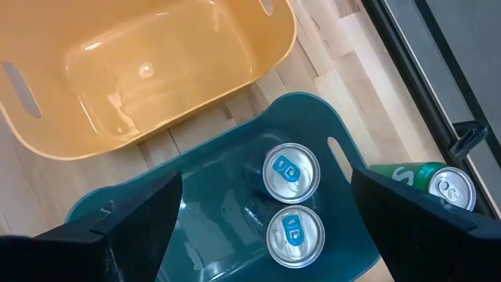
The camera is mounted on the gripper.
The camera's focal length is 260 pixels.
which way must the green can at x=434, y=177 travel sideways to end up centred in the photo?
left

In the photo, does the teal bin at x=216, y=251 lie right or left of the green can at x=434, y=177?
left

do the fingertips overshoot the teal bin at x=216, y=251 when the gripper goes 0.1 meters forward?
no

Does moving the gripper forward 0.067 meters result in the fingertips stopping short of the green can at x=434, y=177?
yes

